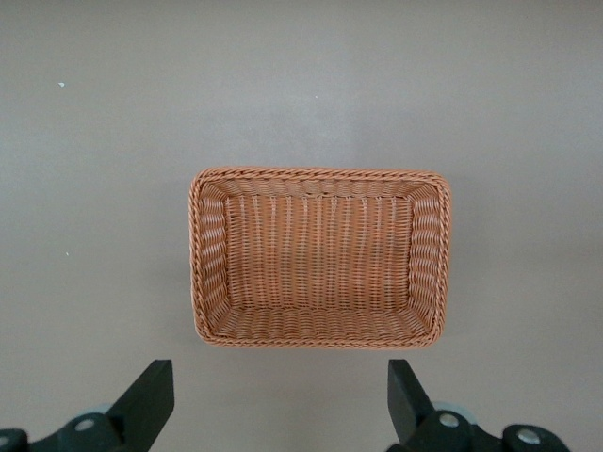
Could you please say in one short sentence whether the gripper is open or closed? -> The gripper is open.
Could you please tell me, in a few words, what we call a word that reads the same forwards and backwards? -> A palindrome.
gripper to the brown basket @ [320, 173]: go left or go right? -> Right.
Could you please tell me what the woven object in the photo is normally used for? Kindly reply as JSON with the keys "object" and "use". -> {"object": "basket", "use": "holding or storing items"}
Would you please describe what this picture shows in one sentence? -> An empty, rectangular brown woven basket sits on a plain grey surface, with two black gripper fingers visible at the bottom of the view.
